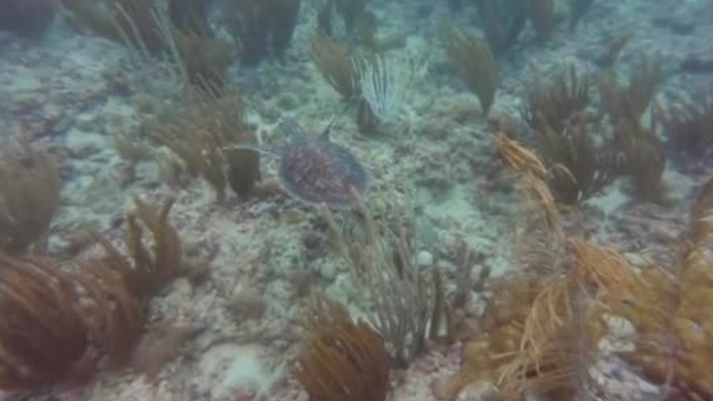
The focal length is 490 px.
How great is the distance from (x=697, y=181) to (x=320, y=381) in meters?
3.75

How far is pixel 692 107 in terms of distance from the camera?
14.8 ft

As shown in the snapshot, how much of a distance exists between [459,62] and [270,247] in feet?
10.3

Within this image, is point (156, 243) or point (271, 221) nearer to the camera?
point (156, 243)

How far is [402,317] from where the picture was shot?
2.47 m

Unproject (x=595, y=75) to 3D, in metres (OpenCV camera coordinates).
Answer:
(2.86, -1.49, 5.84)

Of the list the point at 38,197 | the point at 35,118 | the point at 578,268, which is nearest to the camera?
the point at 578,268

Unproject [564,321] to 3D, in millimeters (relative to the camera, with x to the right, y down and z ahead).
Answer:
(1046, 607, 2448)

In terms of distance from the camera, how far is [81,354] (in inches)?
99.4

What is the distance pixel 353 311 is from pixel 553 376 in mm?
1228

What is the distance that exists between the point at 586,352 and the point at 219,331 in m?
1.93

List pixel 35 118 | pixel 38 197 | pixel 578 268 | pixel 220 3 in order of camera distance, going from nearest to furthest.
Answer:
pixel 578 268 < pixel 38 197 < pixel 35 118 < pixel 220 3

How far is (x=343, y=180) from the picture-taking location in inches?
127

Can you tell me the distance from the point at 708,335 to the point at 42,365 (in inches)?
123

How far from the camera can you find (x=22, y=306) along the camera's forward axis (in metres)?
2.33

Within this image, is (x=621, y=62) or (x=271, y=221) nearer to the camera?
(x=271, y=221)

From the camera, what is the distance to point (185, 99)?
15.7ft

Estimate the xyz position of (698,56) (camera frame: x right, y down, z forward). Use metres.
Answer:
(4.31, -1.81, 6.14)

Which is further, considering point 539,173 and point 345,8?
point 345,8

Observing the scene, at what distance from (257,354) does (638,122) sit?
3.66 m

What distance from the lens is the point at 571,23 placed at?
7015 mm

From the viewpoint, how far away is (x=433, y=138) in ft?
14.9

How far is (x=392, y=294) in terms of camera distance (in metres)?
2.46
